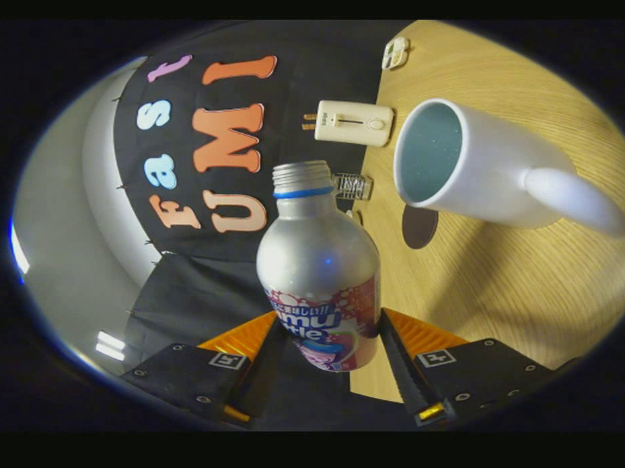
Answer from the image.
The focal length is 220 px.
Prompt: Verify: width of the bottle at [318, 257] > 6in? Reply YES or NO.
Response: NO

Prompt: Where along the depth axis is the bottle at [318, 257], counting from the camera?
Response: The bottle at [318, 257] has a depth from the camera of 9.4cm.

